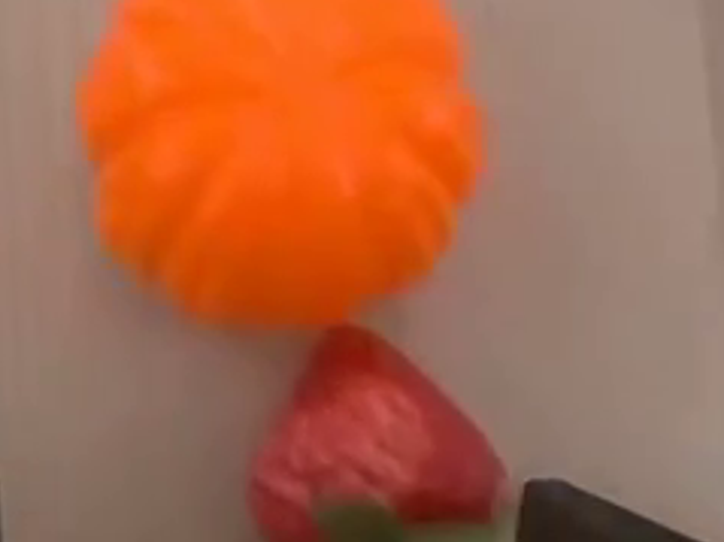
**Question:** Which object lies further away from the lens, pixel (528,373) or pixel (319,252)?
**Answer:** Pixel (528,373) is the more distant one.

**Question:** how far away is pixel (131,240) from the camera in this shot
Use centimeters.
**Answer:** Roughly 12.0 centimetres from the viewpoint.

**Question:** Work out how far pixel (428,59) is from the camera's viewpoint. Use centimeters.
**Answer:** Around 12.1 centimetres.

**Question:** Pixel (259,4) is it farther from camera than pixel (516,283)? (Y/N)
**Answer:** N.

